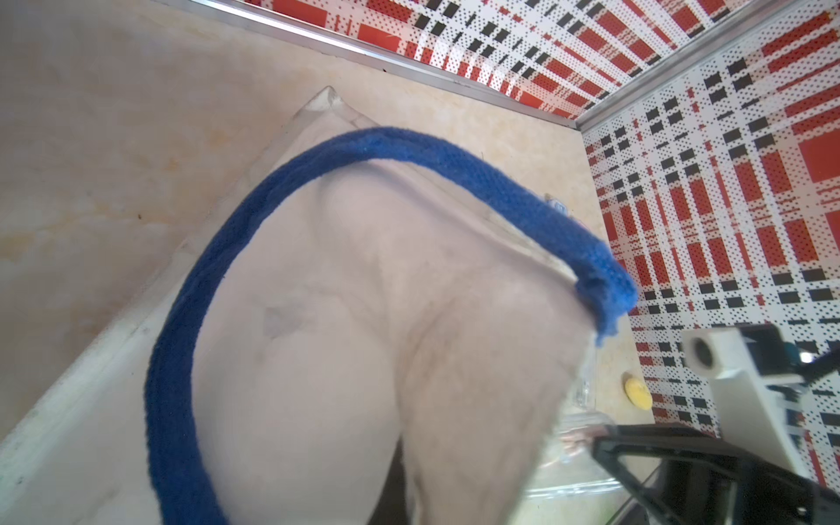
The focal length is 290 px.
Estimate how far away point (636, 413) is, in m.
0.60
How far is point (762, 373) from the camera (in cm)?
19.5
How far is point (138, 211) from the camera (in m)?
0.26
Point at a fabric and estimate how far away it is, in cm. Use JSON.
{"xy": [715, 172], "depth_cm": 58.3}
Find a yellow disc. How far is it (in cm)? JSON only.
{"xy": [637, 390], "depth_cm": 58.6}
